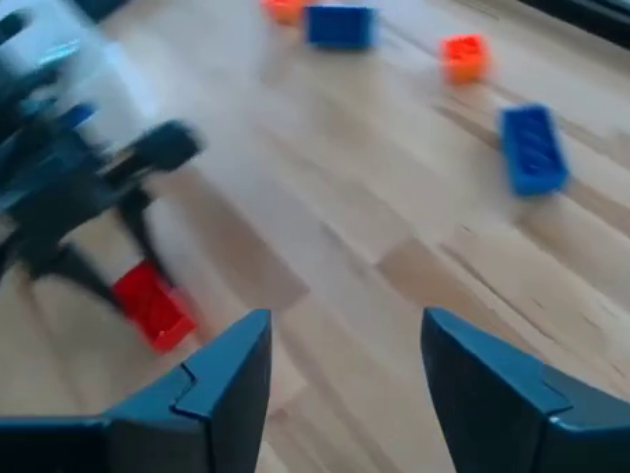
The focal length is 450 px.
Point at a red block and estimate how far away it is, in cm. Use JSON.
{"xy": [149, 298], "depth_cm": 33.0}
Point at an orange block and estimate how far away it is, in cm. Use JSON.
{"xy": [463, 55], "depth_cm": 36.8}
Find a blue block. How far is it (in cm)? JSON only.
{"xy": [531, 149], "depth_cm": 31.8}
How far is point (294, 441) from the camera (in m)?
0.289
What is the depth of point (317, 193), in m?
0.366
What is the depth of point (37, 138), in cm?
26.4
